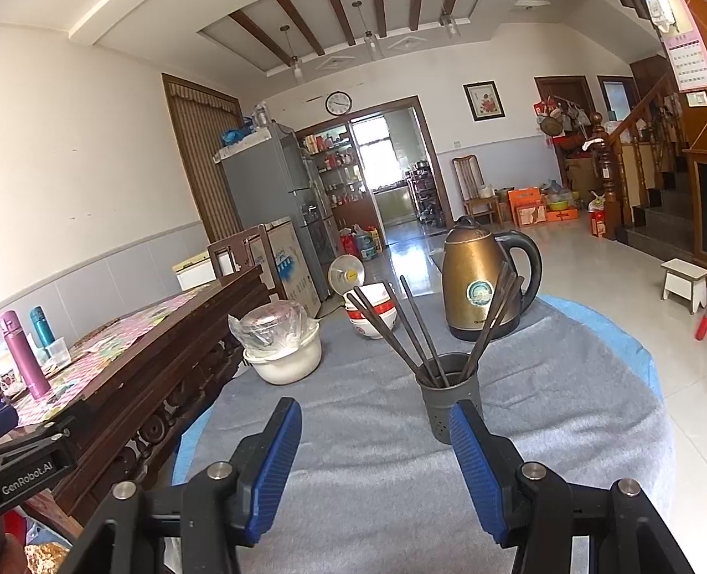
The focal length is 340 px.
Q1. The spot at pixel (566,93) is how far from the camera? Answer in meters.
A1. 3.725 meters

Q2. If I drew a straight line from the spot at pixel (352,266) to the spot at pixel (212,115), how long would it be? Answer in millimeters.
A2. 2217 millimeters

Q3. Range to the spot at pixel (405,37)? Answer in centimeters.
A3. 337.4 centimeters

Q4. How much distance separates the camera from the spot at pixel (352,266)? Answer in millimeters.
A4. 2878 millimeters

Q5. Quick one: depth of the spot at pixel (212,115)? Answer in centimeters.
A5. 304.8 centimeters

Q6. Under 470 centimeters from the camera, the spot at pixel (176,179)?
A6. yep

